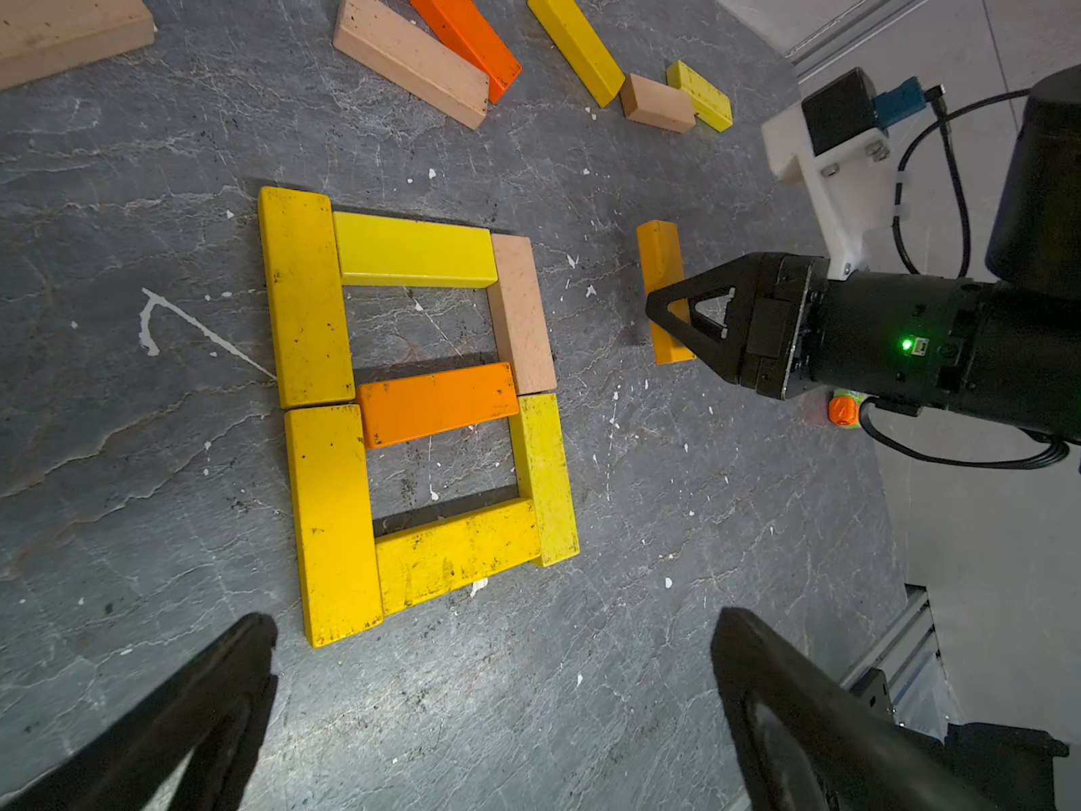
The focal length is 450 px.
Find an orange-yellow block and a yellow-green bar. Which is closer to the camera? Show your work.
Orange-yellow block: pixel (657, 234), depth: about 30.0 cm
Yellow-green bar: pixel (392, 251), depth: about 22.3 cm
Depths: 22.3 < 30.0
Closer to the camera: yellow-green bar
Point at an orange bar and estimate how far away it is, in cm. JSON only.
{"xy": [432, 403], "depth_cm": 22.4}
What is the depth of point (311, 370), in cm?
19.3
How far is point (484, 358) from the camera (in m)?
0.262
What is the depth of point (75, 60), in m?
0.172
